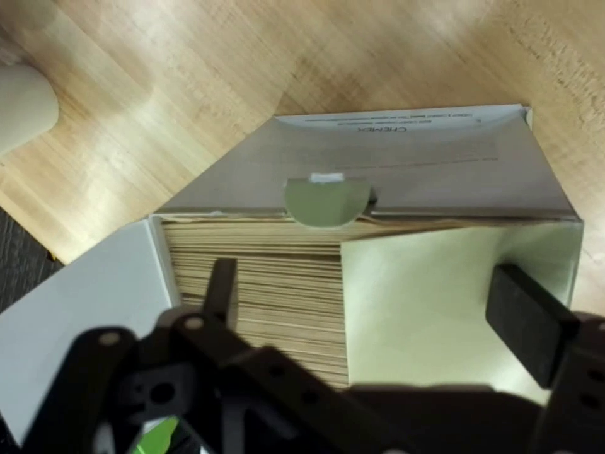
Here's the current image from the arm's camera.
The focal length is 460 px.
1. Work out how far point (436, 84) is from the camera's viewpoint. A rough figure will do. Answer in a sentence.
Its depth is about 28 cm.
2. Work out how far point (459, 323) is from the camera's viewpoint. A rough figure will do. Answer in a sentence.
Its depth is about 17 cm.
3. Work out how far point (114, 352) is from the camera's viewpoint. A rough figure will do. Answer in a sentence.
Its depth is about 10 cm.
4. Work out how far point (242, 287) is from the camera's viewpoint. A rough figure will do. Answer in a sentence.
Its depth is about 21 cm.
5. Work out how far point (329, 20) is from the camera's viewpoint. A rough figure will do. Answer in a sentence.
Its depth is about 28 cm.
6. Work out how far point (24, 120) is from the camera's viewpoint. A rough figure will do. Answer in a sentence.
Its depth is about 34 cm.
7. How far from point (161, 132) is point (329, 20)? A rough figure will do. Tell me briefly.
16 cm or so.
